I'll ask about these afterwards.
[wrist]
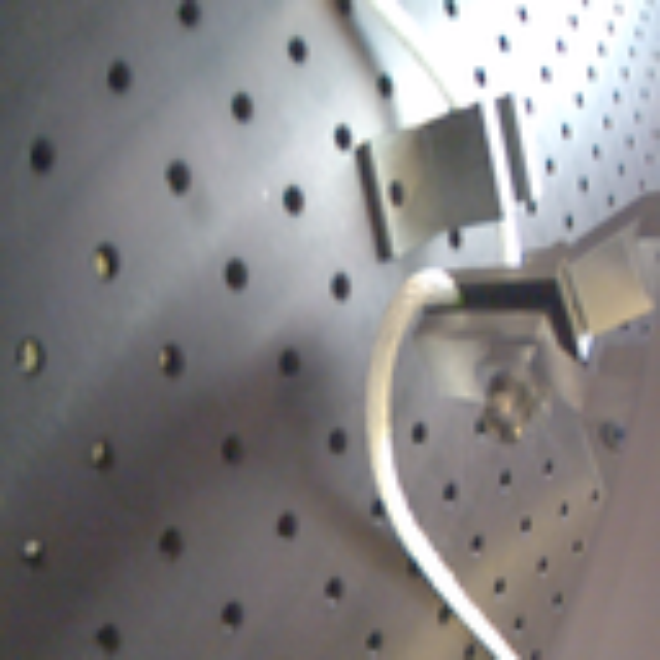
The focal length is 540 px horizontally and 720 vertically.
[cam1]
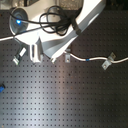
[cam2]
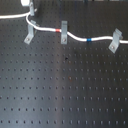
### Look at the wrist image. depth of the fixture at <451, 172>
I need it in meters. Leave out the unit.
0.176

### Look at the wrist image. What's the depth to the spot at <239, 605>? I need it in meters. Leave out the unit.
0.143

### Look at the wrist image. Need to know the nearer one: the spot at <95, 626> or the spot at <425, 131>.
spot at <95, 626>

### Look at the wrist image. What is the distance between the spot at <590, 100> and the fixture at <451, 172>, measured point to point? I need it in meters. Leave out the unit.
0.146

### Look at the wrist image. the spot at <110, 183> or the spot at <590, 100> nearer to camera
spot at <110, 183>

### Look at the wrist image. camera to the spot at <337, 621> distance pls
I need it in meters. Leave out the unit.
0.161

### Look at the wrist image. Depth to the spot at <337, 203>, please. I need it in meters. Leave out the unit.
0.162

